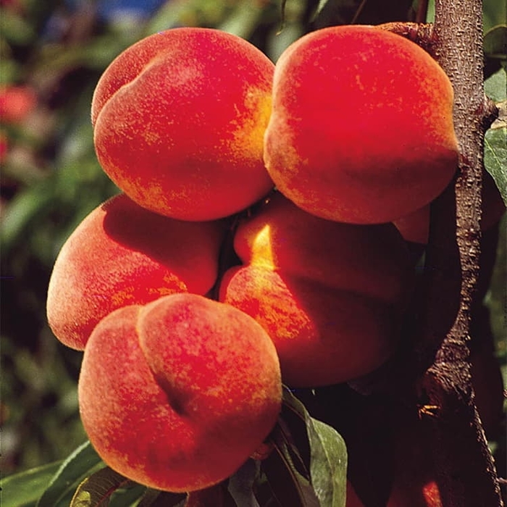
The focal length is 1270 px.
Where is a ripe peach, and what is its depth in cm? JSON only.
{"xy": [178, 390], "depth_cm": 44.6}
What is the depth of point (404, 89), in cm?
45.5
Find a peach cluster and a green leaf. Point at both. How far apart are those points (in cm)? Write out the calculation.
Peach cluster: at (242, 240), depth ≈ 50.2 cm
Green leaf: at (320, 453), depth ≈ 46.8 cm
Gap in the image plane ≈ 8.4 cm
Depth gap = 50.2 - 46.8 = 3.4 cm
Straight-line distance = √(gap in the image plane² + depth gap²) = √(8.4² + 3.4²) = 9.1 cm
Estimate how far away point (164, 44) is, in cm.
49.7
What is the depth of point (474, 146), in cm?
47.9
